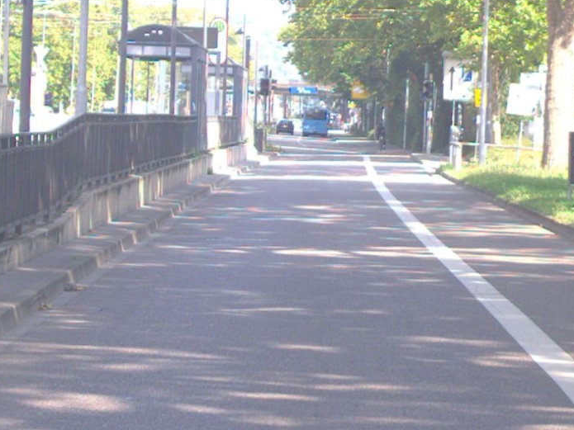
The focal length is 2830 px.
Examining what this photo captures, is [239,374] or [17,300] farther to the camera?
[17,300]

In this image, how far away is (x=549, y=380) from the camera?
52.7ft

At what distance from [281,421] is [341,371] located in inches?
111

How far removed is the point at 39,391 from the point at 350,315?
609 cm

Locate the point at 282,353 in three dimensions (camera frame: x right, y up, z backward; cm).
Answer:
(-3, -86, -1774)

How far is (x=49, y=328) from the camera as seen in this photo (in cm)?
1977

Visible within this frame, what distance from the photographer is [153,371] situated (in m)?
16.4

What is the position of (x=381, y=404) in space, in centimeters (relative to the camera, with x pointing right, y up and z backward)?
(49, -98, -1477)

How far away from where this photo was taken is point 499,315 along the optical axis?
21.0 metres

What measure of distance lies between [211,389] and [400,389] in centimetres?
103

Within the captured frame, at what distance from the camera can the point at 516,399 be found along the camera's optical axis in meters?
15.0

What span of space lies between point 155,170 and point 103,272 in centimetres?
1672

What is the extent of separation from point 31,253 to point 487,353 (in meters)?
7.30

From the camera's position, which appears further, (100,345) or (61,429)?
(100,345)

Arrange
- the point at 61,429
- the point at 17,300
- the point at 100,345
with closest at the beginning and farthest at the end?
the point at 61,429 < the point at 100,345 < the point at 17,300

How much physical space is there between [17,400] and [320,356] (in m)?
3.26

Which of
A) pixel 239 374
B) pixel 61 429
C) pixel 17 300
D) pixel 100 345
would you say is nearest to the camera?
pixel 61 429

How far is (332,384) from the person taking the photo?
1558cm

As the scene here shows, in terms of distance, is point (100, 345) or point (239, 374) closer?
point (239, 374)

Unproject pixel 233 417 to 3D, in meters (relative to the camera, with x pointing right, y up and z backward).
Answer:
(-0.27, -0.99, -14.04)

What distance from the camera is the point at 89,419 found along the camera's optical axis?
13795mm

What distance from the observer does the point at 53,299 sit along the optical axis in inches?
841

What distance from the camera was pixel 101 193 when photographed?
32.9 metres
